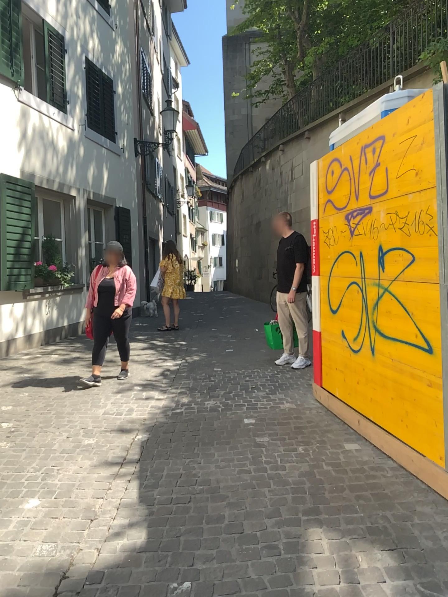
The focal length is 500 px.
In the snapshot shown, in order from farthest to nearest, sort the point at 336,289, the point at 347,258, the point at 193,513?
the point at 336,289 > the point at 347,258 > the point at 193,513

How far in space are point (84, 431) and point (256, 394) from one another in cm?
169

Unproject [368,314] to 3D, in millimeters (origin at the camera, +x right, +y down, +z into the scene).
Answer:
(1001, 126, 3486)

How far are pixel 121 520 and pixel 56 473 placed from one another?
0.76 m

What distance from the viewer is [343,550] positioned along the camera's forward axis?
225cm

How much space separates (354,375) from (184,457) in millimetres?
1399

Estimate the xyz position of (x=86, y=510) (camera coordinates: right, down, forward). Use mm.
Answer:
(-750, 1159, 2711)

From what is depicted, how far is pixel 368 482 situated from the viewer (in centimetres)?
289

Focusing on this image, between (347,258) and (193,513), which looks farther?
(347,258)

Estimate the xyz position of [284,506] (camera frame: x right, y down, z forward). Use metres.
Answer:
(0.32, 1.12, 2.67)

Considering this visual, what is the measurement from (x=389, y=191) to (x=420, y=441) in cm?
149

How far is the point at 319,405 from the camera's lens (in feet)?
14.3

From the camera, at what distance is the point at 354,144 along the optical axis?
354cm

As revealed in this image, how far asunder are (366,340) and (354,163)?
1266 millimetres

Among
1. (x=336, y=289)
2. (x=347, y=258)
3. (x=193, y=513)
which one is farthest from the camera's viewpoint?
(x=336, y=289)

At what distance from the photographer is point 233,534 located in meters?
2.43

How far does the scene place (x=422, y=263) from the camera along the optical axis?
2773 millimetres

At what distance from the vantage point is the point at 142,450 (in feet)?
11.7

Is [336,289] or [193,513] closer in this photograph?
[193,513]

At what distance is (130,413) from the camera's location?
4418 millimetres

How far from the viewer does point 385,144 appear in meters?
3.09

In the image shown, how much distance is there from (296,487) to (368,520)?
49cm
